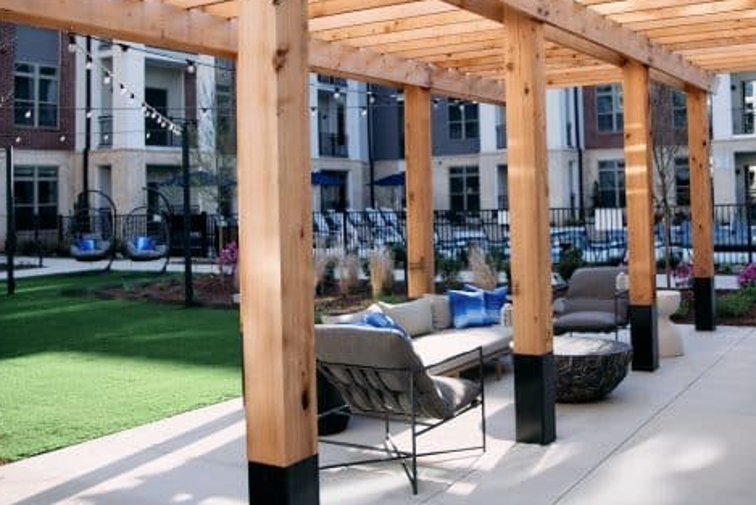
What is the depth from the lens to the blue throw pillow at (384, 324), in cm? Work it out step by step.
Edge pixels: (363, 319), (409, 333)
Real span parallel to the image plane ≈ 30.4 cm
Span in pixels = sqrt((409 - 363)^2 + (333 - 319)^2) = 48 px
Focal length ≈ 840 px
Depth = focal length * real span / span in pixels = 840 * 30.4 / 48 = 532.0 cm
